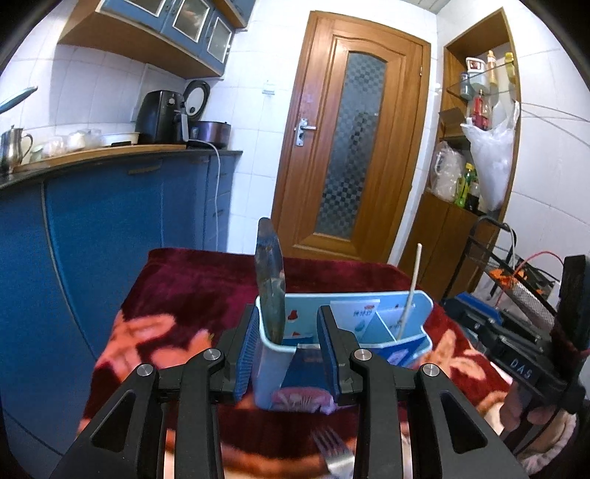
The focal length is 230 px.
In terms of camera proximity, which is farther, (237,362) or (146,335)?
(146,335)

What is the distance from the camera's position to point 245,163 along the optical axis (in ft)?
4.585

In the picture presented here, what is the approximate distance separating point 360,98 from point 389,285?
1247mm

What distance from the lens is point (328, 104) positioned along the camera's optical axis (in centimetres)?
116.8

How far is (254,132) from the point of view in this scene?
131.1 centimetres

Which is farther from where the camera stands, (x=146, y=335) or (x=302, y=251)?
(x=302, y=251)

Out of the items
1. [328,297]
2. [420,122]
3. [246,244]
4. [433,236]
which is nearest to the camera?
[328,297]

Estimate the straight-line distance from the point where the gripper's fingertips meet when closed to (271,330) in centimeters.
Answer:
4.1

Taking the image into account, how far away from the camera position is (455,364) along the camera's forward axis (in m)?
0.258

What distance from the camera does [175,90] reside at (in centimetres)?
109.1

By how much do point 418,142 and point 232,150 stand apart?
3.886 feet

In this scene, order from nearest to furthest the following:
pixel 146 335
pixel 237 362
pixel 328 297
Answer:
pixel 237 362, pixel 328 297, pixel 146 335

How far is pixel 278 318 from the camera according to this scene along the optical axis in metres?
0.166

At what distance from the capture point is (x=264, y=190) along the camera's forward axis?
146.2cm

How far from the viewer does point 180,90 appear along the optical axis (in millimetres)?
1141

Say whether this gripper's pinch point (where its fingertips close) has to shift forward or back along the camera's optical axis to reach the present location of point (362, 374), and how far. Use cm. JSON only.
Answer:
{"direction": "back", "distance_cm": 6.0}

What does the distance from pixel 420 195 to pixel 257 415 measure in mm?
1520

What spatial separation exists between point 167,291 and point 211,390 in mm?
301

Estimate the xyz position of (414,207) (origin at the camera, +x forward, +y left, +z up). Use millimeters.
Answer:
(1342, -833, 301)

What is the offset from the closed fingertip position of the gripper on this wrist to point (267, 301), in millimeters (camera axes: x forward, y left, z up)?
(35, 17, -2)

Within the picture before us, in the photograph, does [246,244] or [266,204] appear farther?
[246,244]

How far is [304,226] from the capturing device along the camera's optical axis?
1.505 meters

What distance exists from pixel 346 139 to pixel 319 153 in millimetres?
193

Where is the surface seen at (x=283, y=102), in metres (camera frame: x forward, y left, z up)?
(1.210, 0.040, 0.937)

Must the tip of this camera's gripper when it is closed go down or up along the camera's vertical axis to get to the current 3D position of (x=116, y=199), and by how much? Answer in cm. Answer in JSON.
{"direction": "up", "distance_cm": 18.4}

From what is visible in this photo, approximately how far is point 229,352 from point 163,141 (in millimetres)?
1097

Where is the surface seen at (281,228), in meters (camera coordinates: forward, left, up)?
(1.524, 0.060, 0.155)
